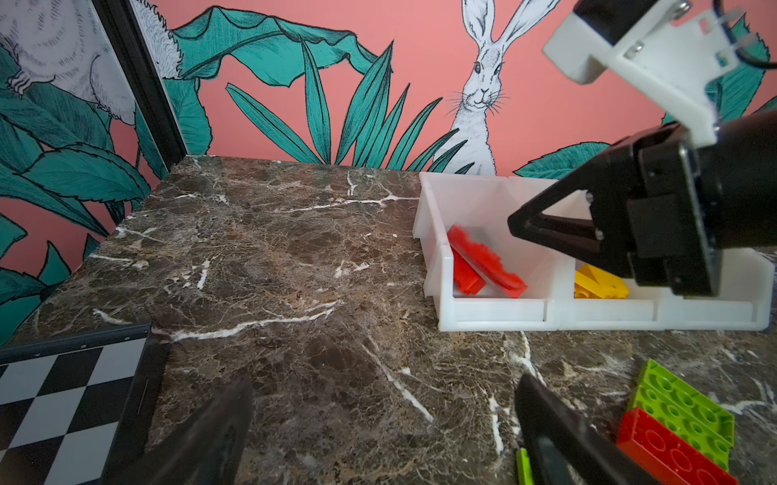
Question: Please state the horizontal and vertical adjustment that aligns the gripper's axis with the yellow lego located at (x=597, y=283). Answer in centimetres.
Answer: 24.5 to the right, then 9.5 down

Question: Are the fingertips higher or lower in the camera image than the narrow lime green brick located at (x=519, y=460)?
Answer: higher

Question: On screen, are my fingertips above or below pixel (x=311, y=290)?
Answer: below

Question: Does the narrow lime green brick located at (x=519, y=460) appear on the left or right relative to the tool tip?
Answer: right

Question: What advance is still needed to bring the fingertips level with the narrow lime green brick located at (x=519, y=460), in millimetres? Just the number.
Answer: 49

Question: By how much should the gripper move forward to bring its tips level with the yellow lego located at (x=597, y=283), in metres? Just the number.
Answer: 0.184

